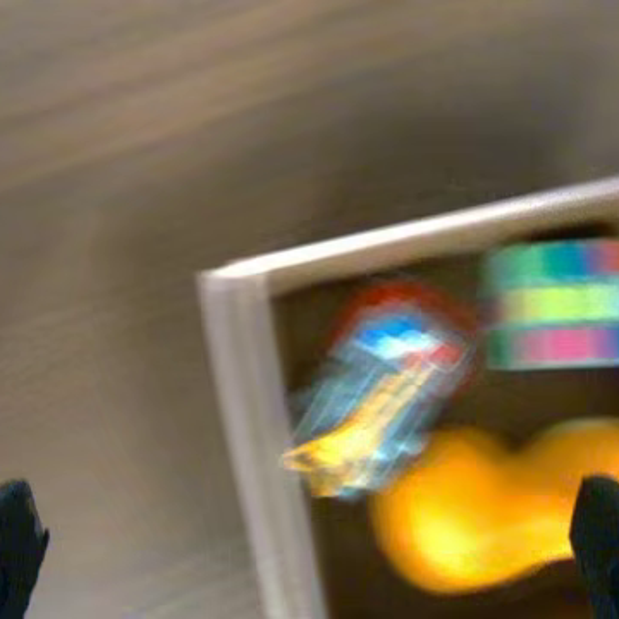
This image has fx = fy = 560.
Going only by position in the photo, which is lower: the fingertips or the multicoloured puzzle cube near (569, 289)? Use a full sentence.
The fingertips are lower in the photo.
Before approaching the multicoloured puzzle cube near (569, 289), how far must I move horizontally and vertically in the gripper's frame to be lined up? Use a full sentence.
To center the multicoloured puzzle cube near (569, 289) on the tool axis, the gripper moves 11.7 cm right and 3.0 cm down.
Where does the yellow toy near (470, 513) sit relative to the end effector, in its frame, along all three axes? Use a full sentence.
Measured from the fingertips in the gripper frame, the yellow toy near (470, 513) lies 6.7 cm right, 10.7 cm down and 10.2 cm forward.
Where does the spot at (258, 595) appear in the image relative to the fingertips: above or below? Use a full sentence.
In the image, the spot at (258, 595) is below the fingertips.
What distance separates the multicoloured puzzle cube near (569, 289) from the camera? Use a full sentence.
The distance between the camera and the multicoloured puzzle cube near (569, 289) comes out to 25.3 cm.
